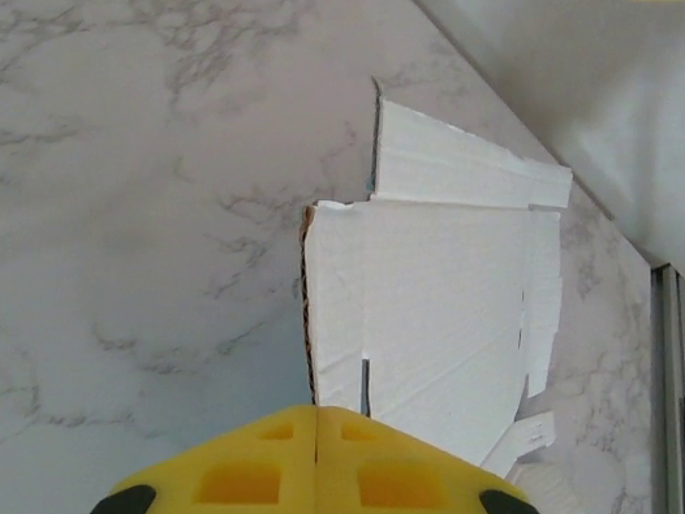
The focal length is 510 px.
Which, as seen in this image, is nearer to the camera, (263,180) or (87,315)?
(87,315)

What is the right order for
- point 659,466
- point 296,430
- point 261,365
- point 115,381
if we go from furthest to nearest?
point 659,466, point 261,365, point 115,381, point 296,430

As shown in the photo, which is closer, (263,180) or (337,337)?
(337,337)

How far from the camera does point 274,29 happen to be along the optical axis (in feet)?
1.26

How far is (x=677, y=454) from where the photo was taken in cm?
44.3

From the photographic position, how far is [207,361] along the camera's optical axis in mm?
225

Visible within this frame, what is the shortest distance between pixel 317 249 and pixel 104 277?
141mm

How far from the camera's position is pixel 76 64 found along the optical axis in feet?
0.85

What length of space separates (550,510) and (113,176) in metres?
0.31

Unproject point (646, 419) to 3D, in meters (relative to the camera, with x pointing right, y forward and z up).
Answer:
(0.257, 0.439, -0.138)

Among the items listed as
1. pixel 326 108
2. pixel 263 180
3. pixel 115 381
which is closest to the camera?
pixel 115 381

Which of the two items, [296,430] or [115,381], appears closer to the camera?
[296,430]

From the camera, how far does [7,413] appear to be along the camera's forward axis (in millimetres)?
169

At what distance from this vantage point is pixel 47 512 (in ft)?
0.53

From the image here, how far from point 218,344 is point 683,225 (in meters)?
0.62

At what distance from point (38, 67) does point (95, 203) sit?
3.15 inches

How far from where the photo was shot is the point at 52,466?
0.558 ft

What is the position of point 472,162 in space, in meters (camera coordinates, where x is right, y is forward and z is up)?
(0.048, 0.194, 0.035)

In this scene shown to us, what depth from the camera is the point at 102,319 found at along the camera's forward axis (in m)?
0.20

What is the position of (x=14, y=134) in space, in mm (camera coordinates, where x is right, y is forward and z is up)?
(-147, 221, 55)

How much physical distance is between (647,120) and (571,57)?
11.1 cm

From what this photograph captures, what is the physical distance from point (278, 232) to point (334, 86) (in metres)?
0.16

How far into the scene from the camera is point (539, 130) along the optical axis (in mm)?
643
